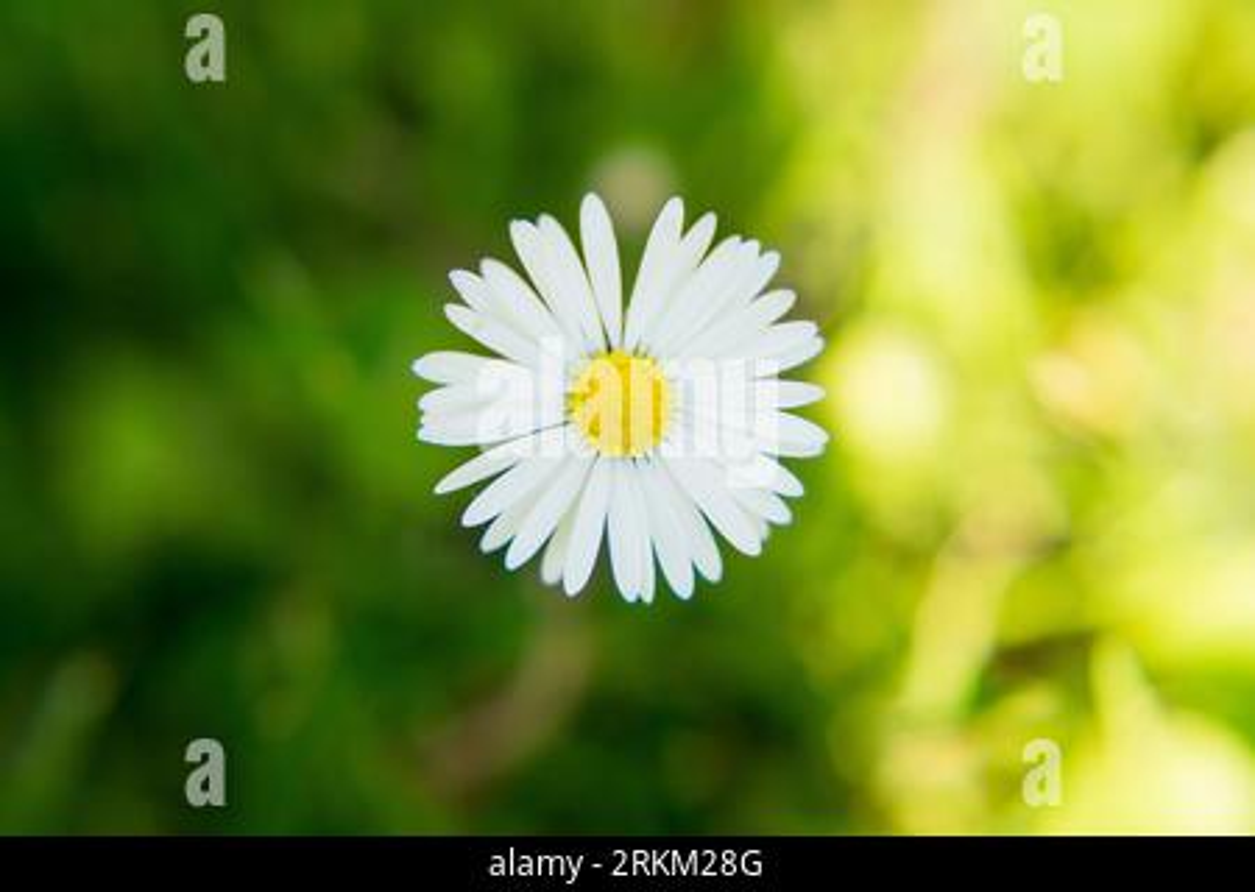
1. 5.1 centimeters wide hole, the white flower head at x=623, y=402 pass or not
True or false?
True
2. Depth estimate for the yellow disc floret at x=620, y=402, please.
14.5 centimeters
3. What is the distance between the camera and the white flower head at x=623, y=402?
14.5 centimeters
